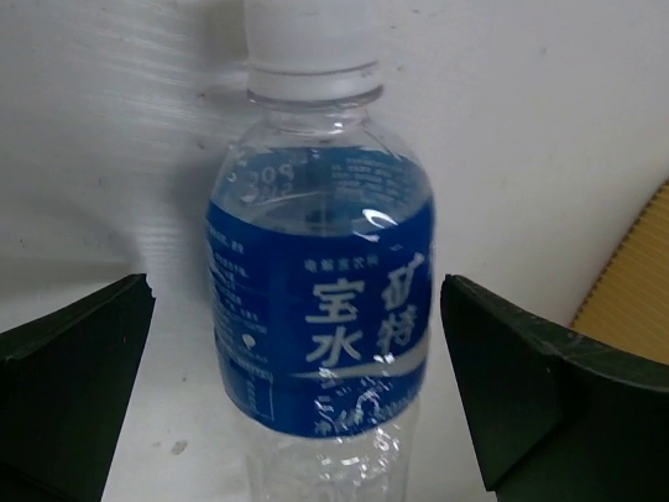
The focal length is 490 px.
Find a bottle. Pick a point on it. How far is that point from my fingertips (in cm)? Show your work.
Where the fingertips would meet: at (293, 283), depth ≈ 14.9 cm
Bottle: at (322, 212), depth ≈ 10.6 cm
Forward = object depth - fingertip depth = 10.6 - 14.9 = -4.3 cm
Right of the fingertips ≈ 0.8 cm
Down from the fingertips ≈ -2.0 cm
Straight-line distance = √(forward² + right² + down²) = √((-4.3)² + 0.8² + (-2.0)²) = 4.8 cm
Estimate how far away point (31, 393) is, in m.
0.089
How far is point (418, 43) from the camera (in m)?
0.153
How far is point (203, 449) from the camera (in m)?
0.208
